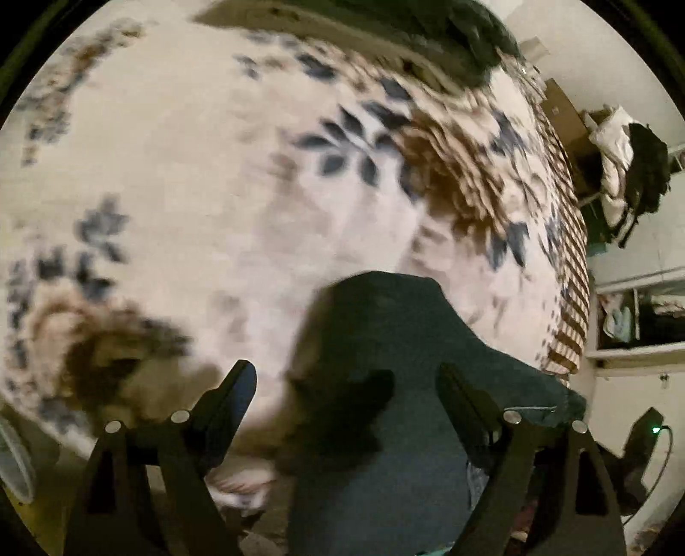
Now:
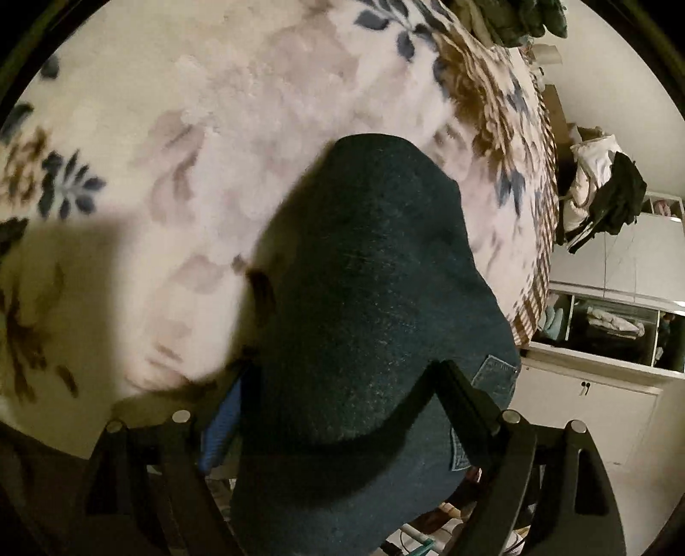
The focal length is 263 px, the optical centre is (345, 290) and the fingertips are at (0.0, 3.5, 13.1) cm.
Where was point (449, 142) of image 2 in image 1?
[426, 243]
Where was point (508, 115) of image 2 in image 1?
[493, 168]
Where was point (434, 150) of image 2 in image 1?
[413, 258]
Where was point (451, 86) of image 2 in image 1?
[418, 185]
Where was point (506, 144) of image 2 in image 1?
[494, 203]
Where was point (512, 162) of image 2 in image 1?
[505, 218]
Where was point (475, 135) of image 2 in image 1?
[453, 220]
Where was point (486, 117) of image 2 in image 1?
[465, 192]
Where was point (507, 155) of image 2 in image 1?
[497, 215]
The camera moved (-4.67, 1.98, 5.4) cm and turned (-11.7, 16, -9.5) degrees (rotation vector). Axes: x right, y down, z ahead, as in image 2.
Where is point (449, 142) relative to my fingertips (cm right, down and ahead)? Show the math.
Match in image 1: (426, 243)
Lens distortion: too large to triangulate
Depth ≈ 13.0 cm
Right of the camera ≈ 6.2 cm
Down from the camera ≈ -8.8 cm
From the fingertips = (right, down, depth) − fingertips = (6.2, -8.8, 13.0) − (0.0, 3.5, 13.1) = (6.2, -12.3, -0.1) cm
Would closing now pinch that exact spot? no
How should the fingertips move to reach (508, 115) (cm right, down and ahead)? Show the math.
Match in image 1: (493, 168)
Lens distortion: too large to triangulate
Depth ≈ 17.4 cm
Right of the camera ≈ 15.7 cm
Down from the camera ≈ -17.0 cm
From the fingertips = (right, down, depth) − fingertips = (15.7, -17.0, 17.4) − (0.0, 3.5, 13.1) = (15.7, -20.5, 4.3) cm
Would closing now pinch that exact spot? no
